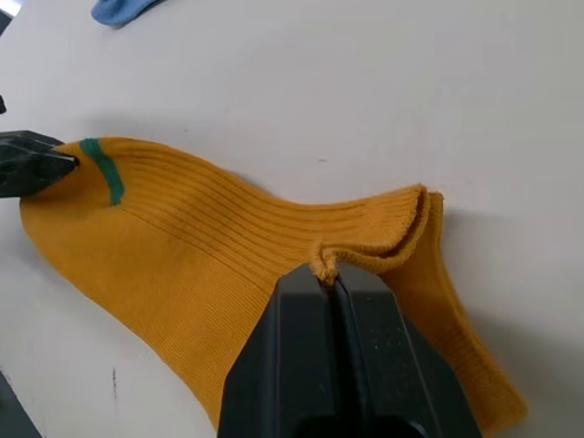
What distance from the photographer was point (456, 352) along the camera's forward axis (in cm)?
11.7

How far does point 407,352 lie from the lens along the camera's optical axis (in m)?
0.065

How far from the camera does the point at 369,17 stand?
210 mm

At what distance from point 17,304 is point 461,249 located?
0.859ft

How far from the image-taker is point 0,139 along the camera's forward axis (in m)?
0.222

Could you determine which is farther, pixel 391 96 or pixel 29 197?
pixel 29 197

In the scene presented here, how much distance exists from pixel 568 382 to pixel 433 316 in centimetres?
3.4

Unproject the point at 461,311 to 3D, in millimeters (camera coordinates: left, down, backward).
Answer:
(-45, 25, -122)

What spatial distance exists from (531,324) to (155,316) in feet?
0.436

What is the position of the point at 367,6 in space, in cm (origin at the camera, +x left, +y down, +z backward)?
(-3.5, -9.8, -21.4)

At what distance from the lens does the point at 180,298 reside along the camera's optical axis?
0.585ft

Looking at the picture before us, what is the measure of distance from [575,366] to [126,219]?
0.578 feet

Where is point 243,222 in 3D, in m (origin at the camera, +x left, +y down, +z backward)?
(0.019, 0.002, -0.178)

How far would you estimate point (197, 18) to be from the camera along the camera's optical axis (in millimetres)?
305

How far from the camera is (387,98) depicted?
0.596 ft

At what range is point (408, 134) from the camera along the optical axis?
168 mm

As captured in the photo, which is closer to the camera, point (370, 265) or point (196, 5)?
point (370, 265)

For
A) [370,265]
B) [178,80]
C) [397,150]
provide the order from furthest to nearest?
1. [178,80]
2. [397,150]
3. [370,265]

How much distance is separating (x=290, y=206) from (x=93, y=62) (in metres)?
0.288

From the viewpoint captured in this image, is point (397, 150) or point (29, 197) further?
point (29, 197)

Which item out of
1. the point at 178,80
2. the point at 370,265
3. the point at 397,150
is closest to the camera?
the point at 370,265

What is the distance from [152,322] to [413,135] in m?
0.123

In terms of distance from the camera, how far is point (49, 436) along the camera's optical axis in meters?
0.204
